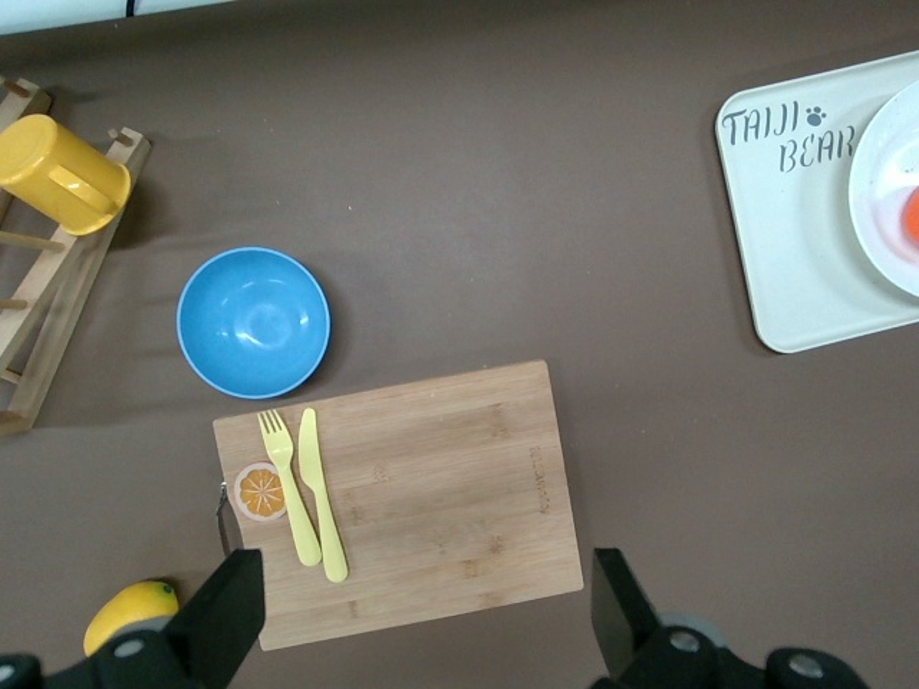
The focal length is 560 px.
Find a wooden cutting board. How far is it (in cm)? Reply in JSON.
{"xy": [445, 467], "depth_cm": 54.6}
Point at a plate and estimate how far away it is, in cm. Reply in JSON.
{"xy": [253, 323], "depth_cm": 53.2}
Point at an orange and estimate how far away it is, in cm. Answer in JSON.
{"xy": [260, 495], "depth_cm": 53.6}
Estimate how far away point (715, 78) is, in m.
0.552
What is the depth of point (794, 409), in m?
0.573
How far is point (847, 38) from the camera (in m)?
0.555
